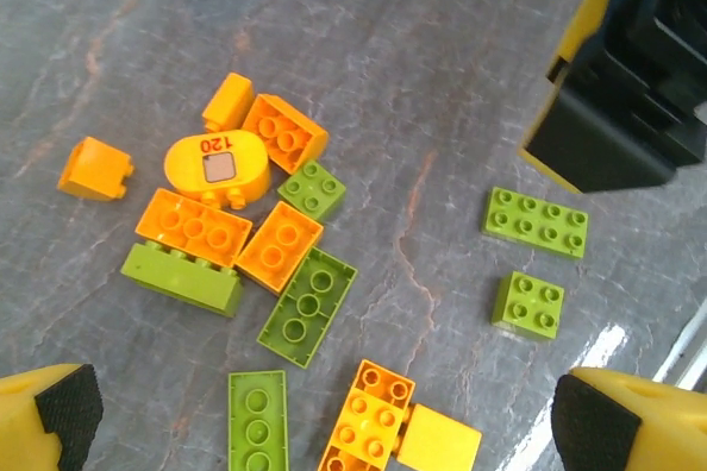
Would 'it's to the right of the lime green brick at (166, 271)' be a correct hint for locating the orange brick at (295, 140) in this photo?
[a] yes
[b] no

a

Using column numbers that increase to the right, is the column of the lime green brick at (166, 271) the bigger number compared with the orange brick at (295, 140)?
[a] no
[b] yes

a

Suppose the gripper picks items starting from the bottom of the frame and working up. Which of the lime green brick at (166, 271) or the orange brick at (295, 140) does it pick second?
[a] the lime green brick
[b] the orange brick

b

